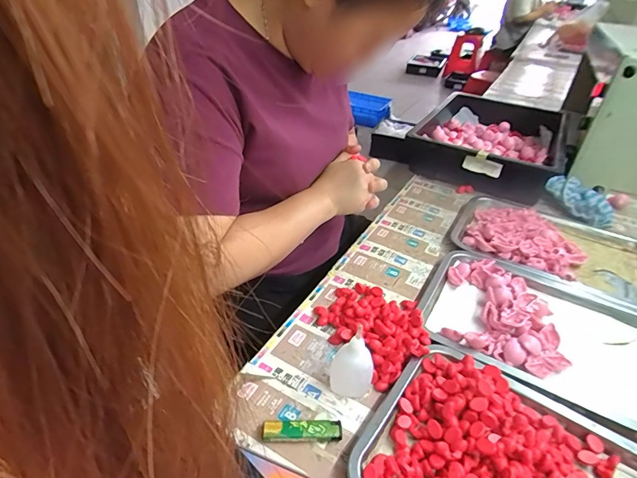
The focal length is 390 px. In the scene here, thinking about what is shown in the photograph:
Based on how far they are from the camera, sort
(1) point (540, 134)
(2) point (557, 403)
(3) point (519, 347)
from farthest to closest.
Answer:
(1) point (540, 134) → (3) point (519, 347) → (2) point (557, 403)

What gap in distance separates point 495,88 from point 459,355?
1979 millimetres

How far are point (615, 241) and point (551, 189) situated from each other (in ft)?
0.62

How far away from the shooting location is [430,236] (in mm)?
727

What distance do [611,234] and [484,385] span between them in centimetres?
58.2

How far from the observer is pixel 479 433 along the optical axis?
1.283 feet

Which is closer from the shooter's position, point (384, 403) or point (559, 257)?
point (384, 403)

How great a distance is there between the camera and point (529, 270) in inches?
25.51

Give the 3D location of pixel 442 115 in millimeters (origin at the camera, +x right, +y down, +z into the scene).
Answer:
(404, -400, 1274)

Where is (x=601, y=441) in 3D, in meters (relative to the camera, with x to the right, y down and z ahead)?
(0.296, 0.210, 0.413)

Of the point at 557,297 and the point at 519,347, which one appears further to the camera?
the point at 557,297

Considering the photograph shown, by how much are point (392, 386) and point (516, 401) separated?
0.13 metres

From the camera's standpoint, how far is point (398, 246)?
2.298ft

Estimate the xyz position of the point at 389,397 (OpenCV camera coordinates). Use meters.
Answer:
(0.079, 0.173, 0.429)

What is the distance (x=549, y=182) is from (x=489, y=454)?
742mm

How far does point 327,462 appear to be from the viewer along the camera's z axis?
0.38 meters

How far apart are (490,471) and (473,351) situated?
14.3 centimetres

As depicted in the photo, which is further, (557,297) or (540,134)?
(540,134)

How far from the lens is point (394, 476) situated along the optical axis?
0.36 metres

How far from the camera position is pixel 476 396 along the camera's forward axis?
403 millimetres

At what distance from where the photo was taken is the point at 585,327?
562mm

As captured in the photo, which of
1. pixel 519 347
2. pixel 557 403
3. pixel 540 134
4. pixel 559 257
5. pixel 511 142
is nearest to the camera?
pixel 557 403

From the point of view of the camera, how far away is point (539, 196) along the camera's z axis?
2.890 feet
